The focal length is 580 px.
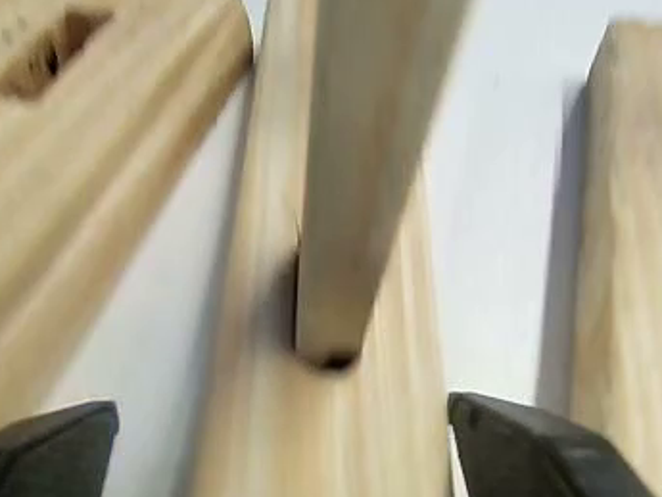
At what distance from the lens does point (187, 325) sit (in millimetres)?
131

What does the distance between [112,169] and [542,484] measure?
0.11 metres

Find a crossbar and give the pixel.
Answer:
(398, 71)

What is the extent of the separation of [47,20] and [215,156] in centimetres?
5.9

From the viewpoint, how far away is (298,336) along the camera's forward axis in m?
0.10

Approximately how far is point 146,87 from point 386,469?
11.2cm

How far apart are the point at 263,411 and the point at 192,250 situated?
0.06 meters

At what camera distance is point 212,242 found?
148 millimetres

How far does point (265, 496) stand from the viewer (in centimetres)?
8.5

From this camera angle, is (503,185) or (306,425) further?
(503,185)

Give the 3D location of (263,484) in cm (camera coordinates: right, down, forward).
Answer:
(-1.1, 3.7, 8.7)

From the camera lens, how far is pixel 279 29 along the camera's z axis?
0.605ft

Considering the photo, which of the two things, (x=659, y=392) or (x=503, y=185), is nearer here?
(x=659, y=392)

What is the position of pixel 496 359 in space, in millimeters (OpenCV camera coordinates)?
(36, 24, 125)

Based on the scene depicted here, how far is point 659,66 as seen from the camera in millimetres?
170

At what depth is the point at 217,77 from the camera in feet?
0.58

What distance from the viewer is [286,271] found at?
0.385ft

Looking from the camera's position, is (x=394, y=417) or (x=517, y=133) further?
(x=517, y=133)
